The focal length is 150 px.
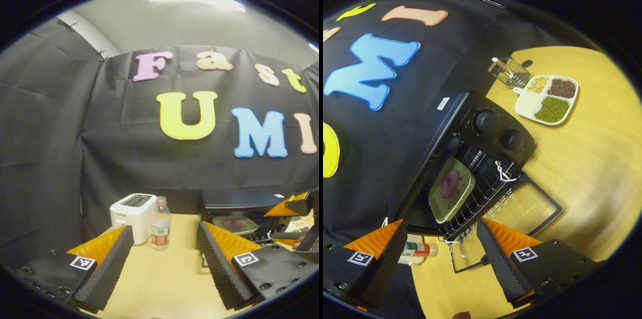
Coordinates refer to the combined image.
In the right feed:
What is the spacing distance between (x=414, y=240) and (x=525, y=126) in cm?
52.0

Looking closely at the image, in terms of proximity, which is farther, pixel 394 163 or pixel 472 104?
pixel 394 163

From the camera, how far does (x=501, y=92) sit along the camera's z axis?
42.6cm

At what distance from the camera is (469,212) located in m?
0.266

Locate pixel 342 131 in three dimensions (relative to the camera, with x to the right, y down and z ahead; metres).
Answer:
(-0.469, -0.120, 0.304)

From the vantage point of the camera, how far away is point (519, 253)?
7.2cm

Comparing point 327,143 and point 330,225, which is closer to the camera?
point 327,143

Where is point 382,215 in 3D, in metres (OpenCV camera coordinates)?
(-0.482, 0.335, 0.533)

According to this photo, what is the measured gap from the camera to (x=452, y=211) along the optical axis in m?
0.260

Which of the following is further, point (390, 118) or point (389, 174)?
point (389, 174)

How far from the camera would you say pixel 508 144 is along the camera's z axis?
0.231 metres

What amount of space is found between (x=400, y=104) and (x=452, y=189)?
341 millimetres

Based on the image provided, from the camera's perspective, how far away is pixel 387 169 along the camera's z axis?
1.464 feet

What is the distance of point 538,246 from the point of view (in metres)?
0.077

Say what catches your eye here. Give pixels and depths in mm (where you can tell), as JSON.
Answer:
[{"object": "small wire basket", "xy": [511, 73]}, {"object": "electric oven", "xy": [464, 146]}, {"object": "tray", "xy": [452, 189], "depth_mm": 296}, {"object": "bench", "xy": [597, 168]}]

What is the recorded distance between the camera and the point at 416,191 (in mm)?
198

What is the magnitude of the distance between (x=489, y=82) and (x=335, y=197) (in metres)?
0.903

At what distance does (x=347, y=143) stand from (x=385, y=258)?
1.690ft
